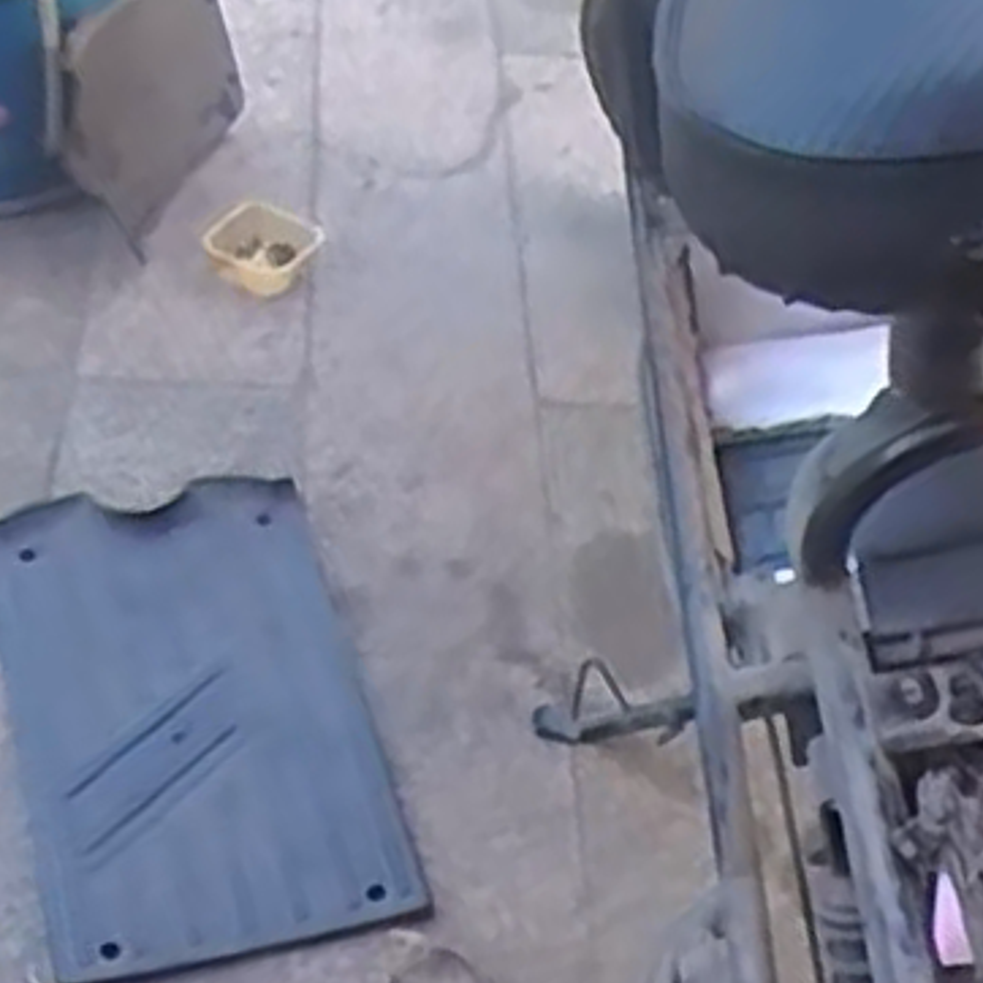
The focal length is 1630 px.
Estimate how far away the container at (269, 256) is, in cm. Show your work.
Edges: (209, 226), (303, 277)
True size ~ 10.0 cm
Apparent size = sqrt((303 - 209)**2 + (277 - 226)**2) = 107 px
Distance = focal length * true size / apparent size = 1630 * 10.0 / 107 = 152.3 cm
